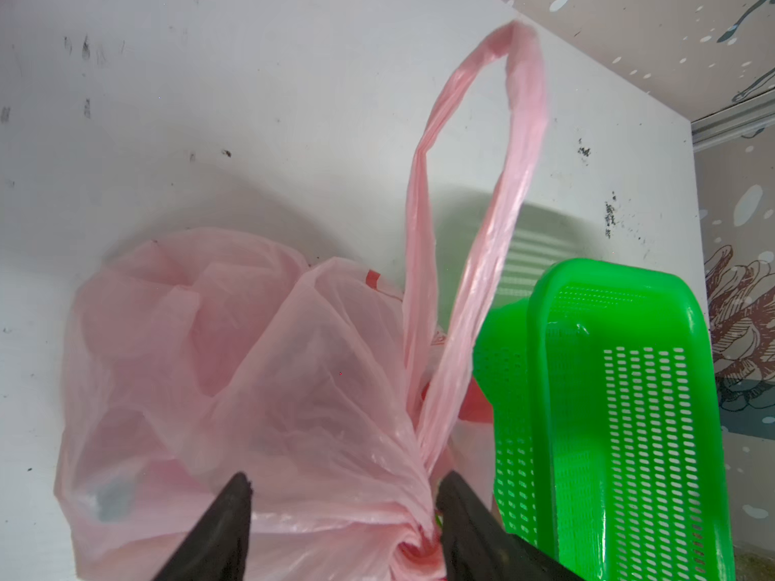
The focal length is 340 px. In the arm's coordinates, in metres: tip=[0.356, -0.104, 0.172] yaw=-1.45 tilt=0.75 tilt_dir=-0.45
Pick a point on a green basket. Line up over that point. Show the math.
Green basket: pixel (595, 379)
Going straight down, the gripper lands at: (235, 404)
Error right in the image ≈ 0.410 m
Error up in the image ≈ -0.003 m
Image right, in the arm's axes = (cos(yaw), sin(yaw)) = (cos(-1.45), sin(-1.45)) = (0.121, -0.993)
Image up, in the arm's axes = (-sin(yaw), cos(yaw)) = (0.993, 0.121)
Move = error right × image right + error up × image up = 0.410 × (0.121, -0.993) + (-0.003) × (0.993, 0.121) = (0.047, -0.407) m
Target = tip + move = (0.356, -0.104) + (0.047, -0.407) = (0.403, -0.511) m
Distance to move = √(0.047² + (-0.407)²) = 0.410 m
Lined up before moving (within 0.02 m)? 0.410 ≥ 0.02, so no
